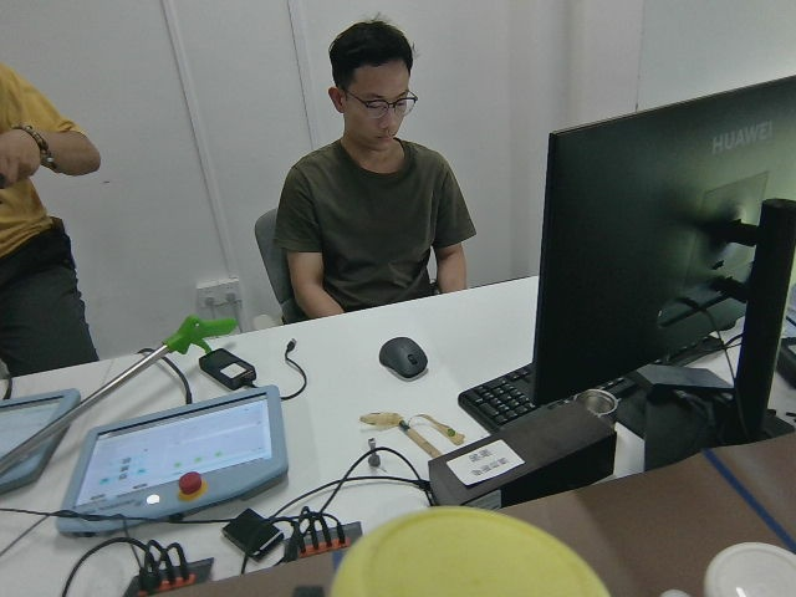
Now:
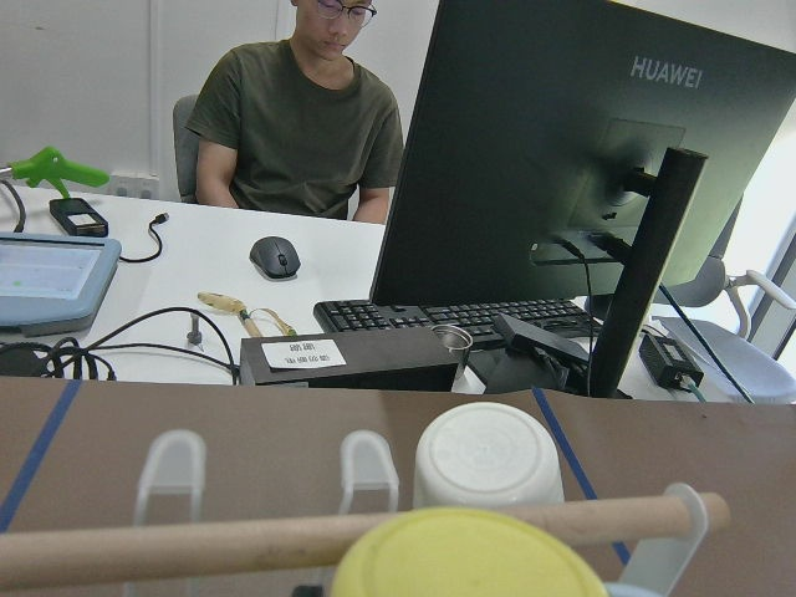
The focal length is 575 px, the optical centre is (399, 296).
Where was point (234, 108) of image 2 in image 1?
[311, 218]
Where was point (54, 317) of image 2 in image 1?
[262, 479]
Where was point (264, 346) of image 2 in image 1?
[449, 464]
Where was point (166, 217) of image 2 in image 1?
[294, 342]
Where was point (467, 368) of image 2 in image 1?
[617, 425]
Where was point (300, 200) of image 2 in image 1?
[389, 280]
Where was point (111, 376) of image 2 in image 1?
[339, 527]
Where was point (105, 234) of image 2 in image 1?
[254, 377]
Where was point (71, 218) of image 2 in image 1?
[224, 371]
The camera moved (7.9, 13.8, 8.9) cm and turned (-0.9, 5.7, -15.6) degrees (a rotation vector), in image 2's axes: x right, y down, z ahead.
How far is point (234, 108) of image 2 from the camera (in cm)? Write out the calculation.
Match in image 1: (311, 218)
Lens distortion: small
Corrected for the turn = (311, 218) rotated by (0.9, -5.7, 15.6) degrees = (278, 178)
Parallax in y = 178 − 108 = 70 px
Pixels from centre = 178 − 296 = -118 px
Depth = (focal length × move down − pixels from centre × move ahead) ÷ parallax = (575 × 13.8 − (-118) × 8.9) ÷ 70 = (7935 − (-1050.2)) ÷ 70 = 8985.2 ÷ 70 = 128.4 cm
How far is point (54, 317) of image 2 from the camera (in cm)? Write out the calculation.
Match in image 1: (262, 479)
Lens distortion: small
Corrected for the turn = (262, 479) rotated by (0.9, -5.7, 15.6) degrees = (156, 423)
Parallax in y = 423 − 317 = 106 px
Pixels from centre = 423 − 296 = 127 px
Depth = (focal length × move down − pixels from centre × move ahead) ÷ parallax = (575 × 13.8 − 127 × 8.9) ÷ 106 = (7935 − 1130.3) ÷ 106 = 6804.7 ÷ 106 = 64.2 cm
